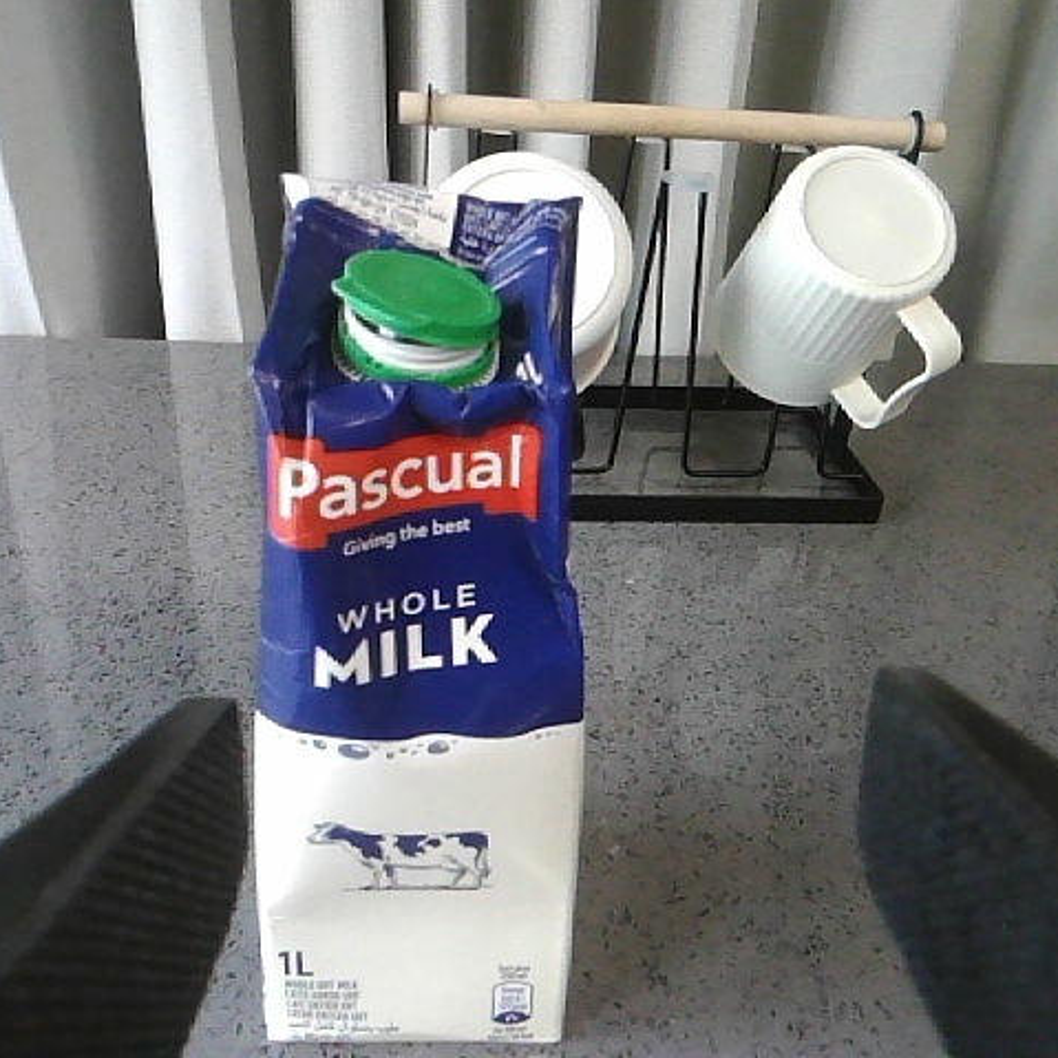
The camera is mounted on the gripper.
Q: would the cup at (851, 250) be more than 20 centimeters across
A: no
